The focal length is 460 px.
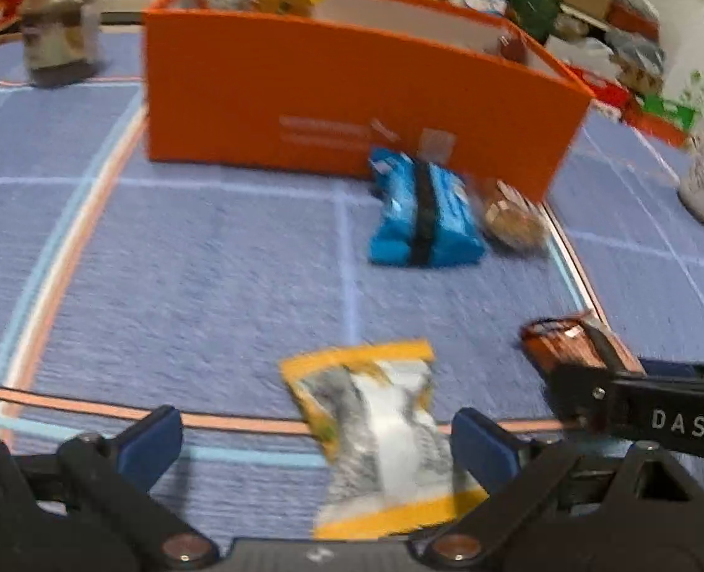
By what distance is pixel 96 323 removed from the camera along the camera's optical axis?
7.41 inches

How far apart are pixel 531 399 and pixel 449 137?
166 mm

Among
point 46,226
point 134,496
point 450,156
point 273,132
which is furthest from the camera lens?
point 450,156

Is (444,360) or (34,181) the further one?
(34,181)

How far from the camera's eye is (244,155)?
27.6 cm

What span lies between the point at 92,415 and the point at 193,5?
28.0 cm

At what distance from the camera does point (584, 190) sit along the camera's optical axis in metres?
0.375

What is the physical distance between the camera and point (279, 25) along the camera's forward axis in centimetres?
21.6

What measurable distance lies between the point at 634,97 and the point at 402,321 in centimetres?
173.5

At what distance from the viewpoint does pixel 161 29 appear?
0.207 metres

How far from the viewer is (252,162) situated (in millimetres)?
282

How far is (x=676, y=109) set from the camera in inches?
52.11

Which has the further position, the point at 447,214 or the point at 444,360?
the point at 447,214

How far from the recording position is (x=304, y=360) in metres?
0.189

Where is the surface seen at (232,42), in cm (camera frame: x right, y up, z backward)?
(-6.3, 13.3, -21.9)

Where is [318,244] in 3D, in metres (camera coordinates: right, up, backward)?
(-0.018, 0.023, -0.251)

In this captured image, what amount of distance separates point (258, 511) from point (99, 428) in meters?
0.071
